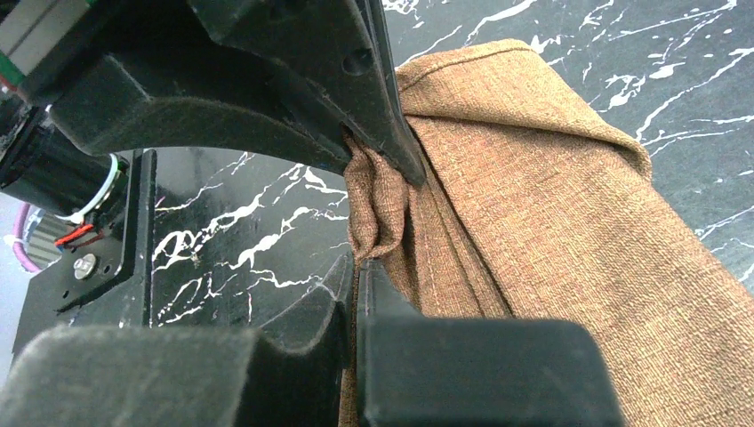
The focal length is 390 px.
### How far are you from the cloth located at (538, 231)? Measure from the fingertips.
1: 39 mm 2: 133 mm 3: 244 mm 4: 72 mm
4

